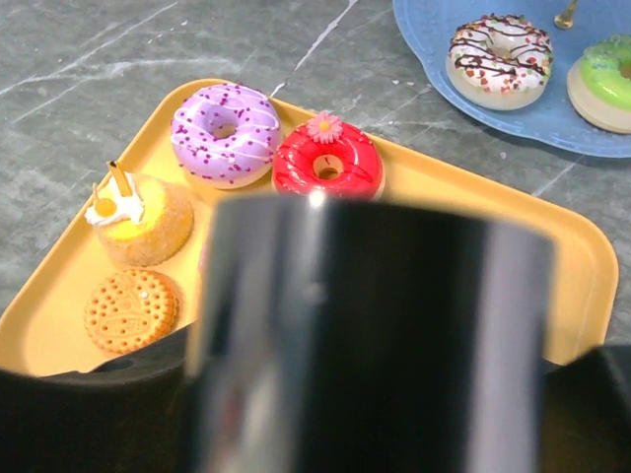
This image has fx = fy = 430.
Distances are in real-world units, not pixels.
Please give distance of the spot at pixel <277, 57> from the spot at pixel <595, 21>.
Around 24.4 centimeters

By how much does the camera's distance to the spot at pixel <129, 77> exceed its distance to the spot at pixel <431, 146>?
Around 4.5 centimeters

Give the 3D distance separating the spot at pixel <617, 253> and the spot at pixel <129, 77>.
Around 35.7 centimeters

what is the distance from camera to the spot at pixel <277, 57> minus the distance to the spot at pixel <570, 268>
Around 8.3 centimeters

